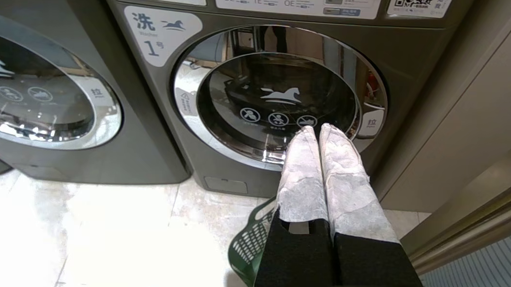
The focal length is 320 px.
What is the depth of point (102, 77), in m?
0.759
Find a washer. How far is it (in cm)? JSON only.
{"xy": [74, 128], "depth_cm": 93.7}
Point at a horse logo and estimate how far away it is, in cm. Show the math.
Location: (277, 97)
Edges: (262, 96), (294, 96)
Span in pixels = 294 - 262 = 32 px
Actual span ≈ 7.7 cm
Distance from the camera = focal length × actual span / span in pixels = 320 × 7.7 / 32 = 77.0 cm
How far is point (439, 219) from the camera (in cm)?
50.1
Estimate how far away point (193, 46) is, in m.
0.627
